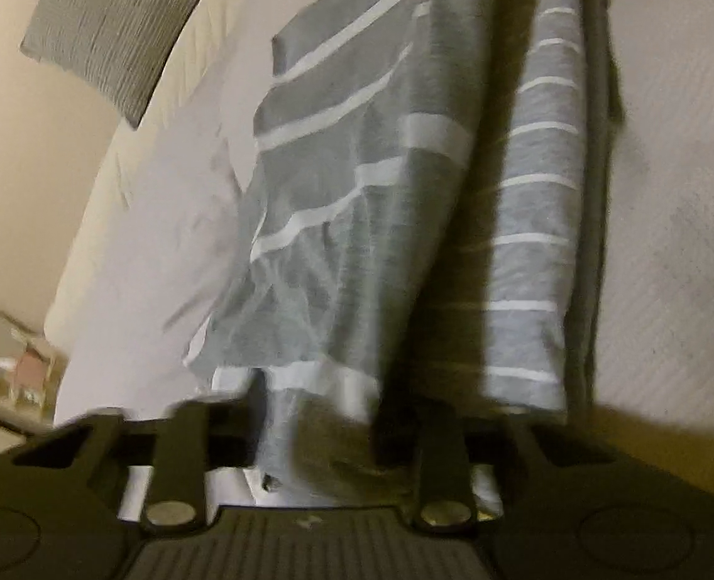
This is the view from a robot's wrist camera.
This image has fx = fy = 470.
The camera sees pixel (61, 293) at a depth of 118.9 centimetres.
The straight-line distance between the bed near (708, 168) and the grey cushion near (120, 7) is 94.7 centimetres.
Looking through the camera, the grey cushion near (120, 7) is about 69.1 centimetres away.
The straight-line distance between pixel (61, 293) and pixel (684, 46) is 145.8 centimetres.
